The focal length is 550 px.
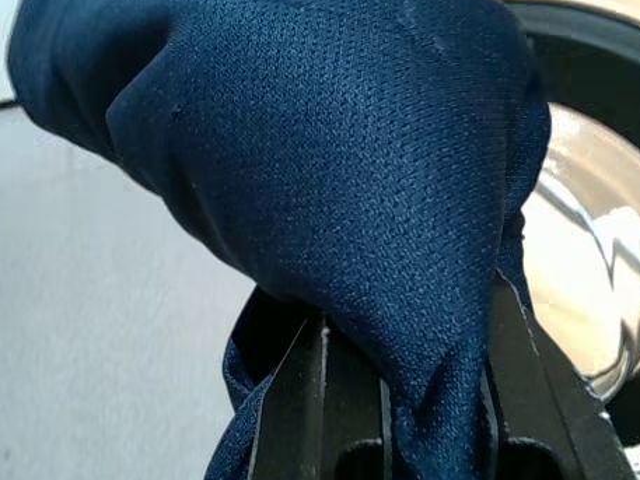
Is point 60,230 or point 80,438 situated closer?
point 80,438

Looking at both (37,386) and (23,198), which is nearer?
(37,386)

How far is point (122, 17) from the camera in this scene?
0.11m

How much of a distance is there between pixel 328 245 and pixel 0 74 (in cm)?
190.6

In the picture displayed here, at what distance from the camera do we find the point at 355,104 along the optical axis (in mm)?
80

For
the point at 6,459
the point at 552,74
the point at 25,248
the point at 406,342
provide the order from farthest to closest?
the point at 25,248 > the point at 6,459 > the point at 552,74 > the point at 406,342

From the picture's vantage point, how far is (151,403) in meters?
0.89

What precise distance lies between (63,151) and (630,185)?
148.7 cm

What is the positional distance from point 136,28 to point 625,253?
365 millimetres

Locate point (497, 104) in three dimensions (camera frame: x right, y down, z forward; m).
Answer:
(0.030, -0.023, 0.090)

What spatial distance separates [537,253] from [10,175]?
1430 millimetres

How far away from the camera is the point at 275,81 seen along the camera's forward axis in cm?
8.2

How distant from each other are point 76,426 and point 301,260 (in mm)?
915

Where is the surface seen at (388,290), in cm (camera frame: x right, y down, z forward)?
(1.0, 0.7, 7.9)

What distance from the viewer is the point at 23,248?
1211 mm

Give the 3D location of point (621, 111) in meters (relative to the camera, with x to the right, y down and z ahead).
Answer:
(0.194, -0.083, 0.338)

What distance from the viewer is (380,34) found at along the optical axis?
3.21 inches

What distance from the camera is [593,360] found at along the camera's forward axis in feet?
1.31

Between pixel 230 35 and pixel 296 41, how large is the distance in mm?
11

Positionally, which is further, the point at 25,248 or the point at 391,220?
the point at 25,248

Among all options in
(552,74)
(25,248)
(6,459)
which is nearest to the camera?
(552,74)

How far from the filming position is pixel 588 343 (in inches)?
15.69

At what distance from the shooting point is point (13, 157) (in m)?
1.50
